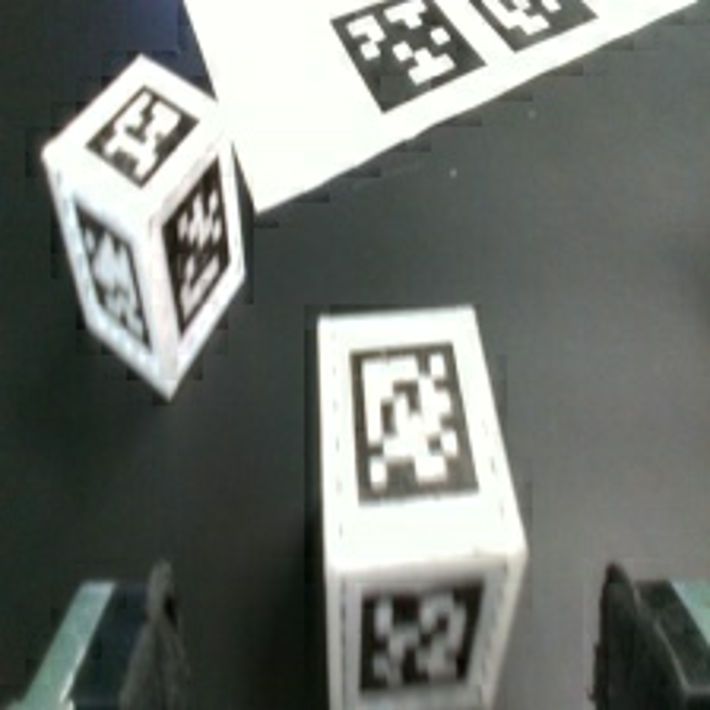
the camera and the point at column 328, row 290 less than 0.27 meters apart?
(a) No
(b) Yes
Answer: (b)
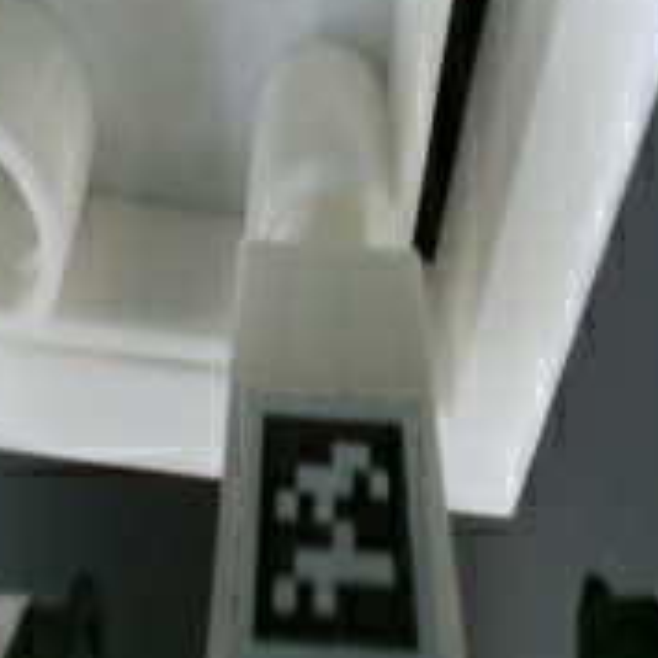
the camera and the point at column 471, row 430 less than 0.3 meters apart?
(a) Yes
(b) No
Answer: (a)
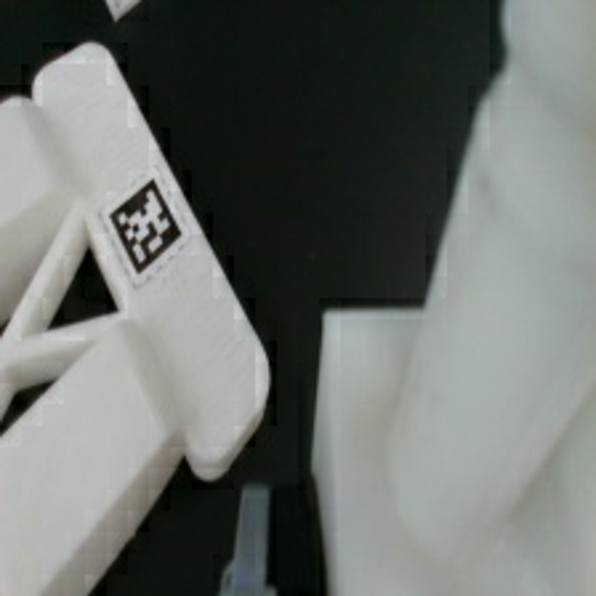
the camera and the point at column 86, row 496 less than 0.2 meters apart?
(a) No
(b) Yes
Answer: (b)
